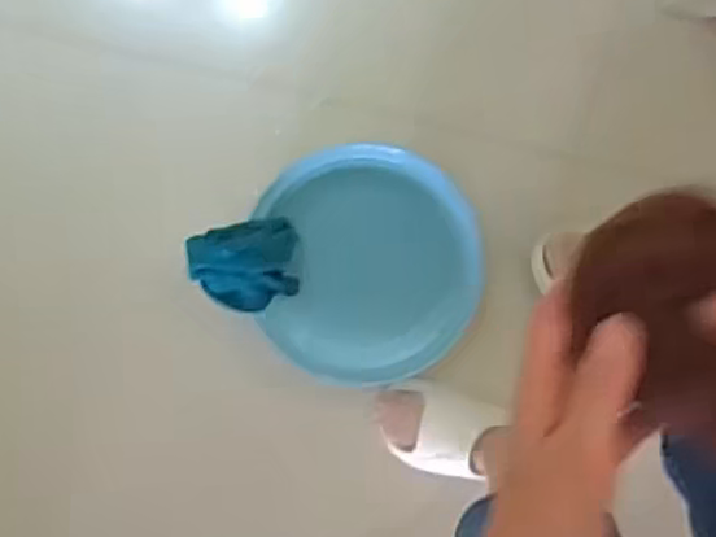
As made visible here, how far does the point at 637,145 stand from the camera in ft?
3.449

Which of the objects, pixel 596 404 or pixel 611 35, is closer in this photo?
pixel 596 404

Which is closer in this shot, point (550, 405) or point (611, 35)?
point (550, 405)

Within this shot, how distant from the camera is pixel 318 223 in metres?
1.067

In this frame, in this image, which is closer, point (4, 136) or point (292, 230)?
point (292, 230)

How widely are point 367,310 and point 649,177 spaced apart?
370mm

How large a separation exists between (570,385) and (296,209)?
724 mm

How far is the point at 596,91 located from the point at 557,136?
6.8 cm

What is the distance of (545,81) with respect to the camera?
3.387ft

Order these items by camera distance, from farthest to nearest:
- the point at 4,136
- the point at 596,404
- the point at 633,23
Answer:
the point at 4,136, the point at 633,23, the point at 596,404

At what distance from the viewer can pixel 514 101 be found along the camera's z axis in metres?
1.040

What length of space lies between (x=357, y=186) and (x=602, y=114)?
299 mm

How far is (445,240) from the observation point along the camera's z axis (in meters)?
1.036

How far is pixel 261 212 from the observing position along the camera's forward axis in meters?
1.053

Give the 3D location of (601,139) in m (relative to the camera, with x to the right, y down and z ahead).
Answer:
(0.287, -0.152, 1.051)

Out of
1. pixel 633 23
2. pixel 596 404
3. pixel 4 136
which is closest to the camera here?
pixel 596 404

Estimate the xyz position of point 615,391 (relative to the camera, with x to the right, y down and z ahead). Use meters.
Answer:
(0.103, 0.049, 0.359)

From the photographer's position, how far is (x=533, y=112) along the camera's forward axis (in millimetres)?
1041

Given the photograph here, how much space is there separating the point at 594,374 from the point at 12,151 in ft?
3.687

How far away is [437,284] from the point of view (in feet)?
3.408

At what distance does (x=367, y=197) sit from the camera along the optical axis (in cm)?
105.3

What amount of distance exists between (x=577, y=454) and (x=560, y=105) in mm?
750

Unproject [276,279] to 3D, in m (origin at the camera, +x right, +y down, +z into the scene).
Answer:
(-0.098, 0.013, 1.065)
